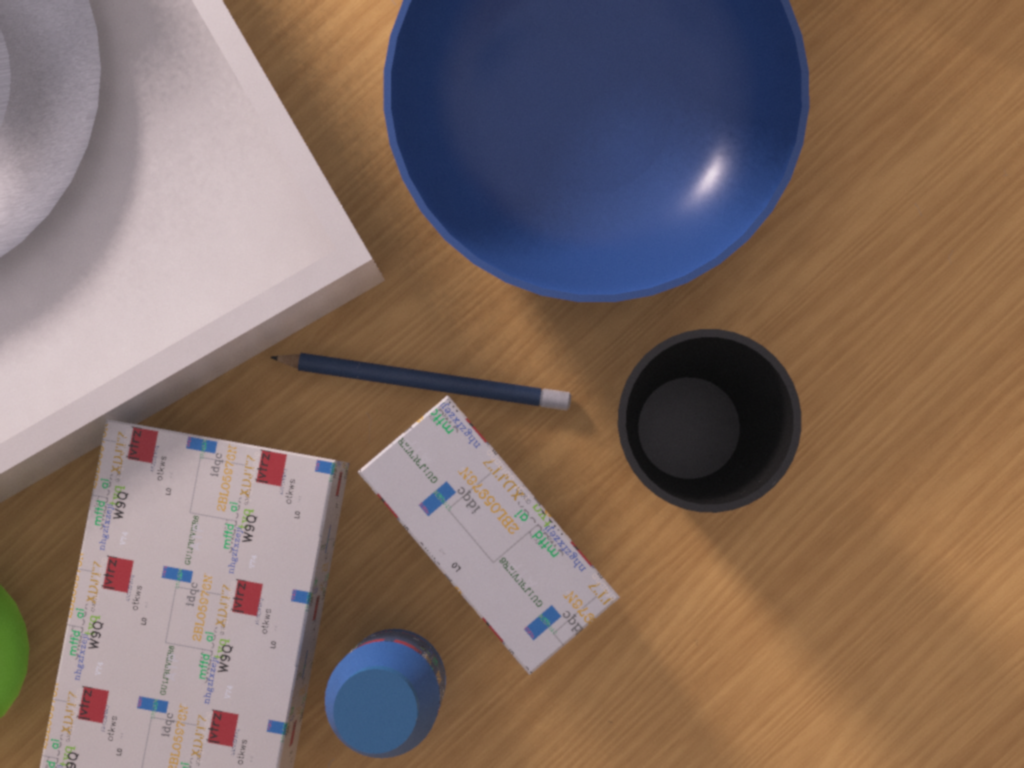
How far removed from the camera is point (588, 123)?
81.5 cm

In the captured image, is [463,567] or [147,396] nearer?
[463,567]

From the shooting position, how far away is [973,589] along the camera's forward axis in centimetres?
80.8

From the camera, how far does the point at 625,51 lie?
32.15 inches

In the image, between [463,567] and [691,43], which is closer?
[463,567]

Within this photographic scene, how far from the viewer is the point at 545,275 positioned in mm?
787

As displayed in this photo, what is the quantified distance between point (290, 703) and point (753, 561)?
0.203 m

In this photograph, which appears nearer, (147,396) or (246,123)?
(147,396)

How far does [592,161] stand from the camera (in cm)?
81.4

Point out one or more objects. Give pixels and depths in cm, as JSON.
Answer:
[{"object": "box", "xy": [488, 535], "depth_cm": 63.8}, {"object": "pen", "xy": [427, 380], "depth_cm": 80.5}]

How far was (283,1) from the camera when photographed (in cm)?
82.2

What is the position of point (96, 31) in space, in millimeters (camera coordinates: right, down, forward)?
(-172, -146, 802)

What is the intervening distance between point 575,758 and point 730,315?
0.641 ft

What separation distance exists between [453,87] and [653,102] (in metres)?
0.084

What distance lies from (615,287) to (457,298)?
73 millimetres

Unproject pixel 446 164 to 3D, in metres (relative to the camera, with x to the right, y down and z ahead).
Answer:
(-0.027, -0.090, 0.800)

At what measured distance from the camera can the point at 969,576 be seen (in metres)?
0.808

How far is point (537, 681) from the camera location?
2.645ft
